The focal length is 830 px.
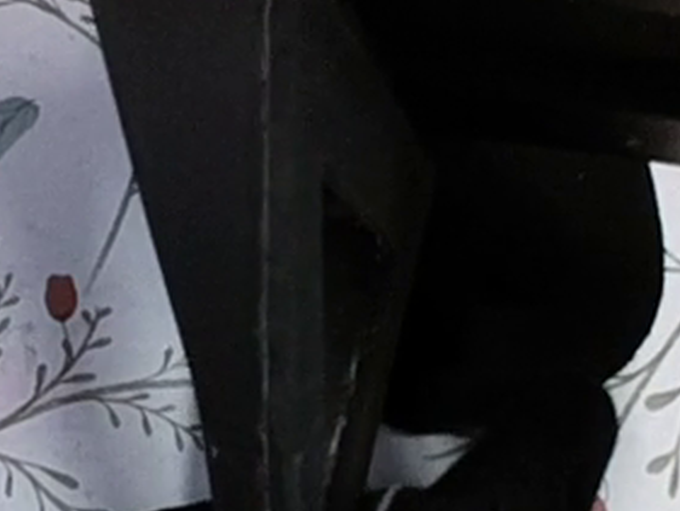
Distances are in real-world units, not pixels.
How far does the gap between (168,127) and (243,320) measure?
0.061 feet

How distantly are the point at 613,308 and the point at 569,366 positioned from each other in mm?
15

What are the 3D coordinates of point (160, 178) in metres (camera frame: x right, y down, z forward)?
(-0.016, -0.007, 0.073)

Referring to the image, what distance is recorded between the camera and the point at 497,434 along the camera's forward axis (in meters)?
0.092

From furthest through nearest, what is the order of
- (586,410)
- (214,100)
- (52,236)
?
(52,236) → (586,410) → (214,100)

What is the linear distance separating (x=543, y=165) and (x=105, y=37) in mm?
99

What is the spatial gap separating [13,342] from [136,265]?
0.024 m

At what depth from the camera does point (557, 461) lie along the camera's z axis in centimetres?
8.9

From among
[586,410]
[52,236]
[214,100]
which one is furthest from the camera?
[52,236]

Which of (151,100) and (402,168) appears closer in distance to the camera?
(151,100)

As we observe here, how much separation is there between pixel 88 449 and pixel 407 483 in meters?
0.049

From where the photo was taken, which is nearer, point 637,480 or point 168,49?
point 168,49

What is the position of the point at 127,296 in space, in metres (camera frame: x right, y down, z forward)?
(-0.034, 0.006, 0.130)

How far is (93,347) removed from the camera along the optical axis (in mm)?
125

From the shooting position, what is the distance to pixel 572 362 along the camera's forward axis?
0.435ft

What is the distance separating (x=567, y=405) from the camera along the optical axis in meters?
0.095

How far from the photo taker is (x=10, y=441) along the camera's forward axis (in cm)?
11.4

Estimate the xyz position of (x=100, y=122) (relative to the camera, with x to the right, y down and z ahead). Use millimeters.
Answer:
(-43, -25, 145)

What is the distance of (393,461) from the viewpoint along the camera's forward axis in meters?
0.126

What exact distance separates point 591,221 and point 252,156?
0.304 ft

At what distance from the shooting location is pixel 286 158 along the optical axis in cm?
7.2

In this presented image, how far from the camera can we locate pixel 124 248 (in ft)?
0.440

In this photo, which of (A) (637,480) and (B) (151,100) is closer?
(B) (151,100)
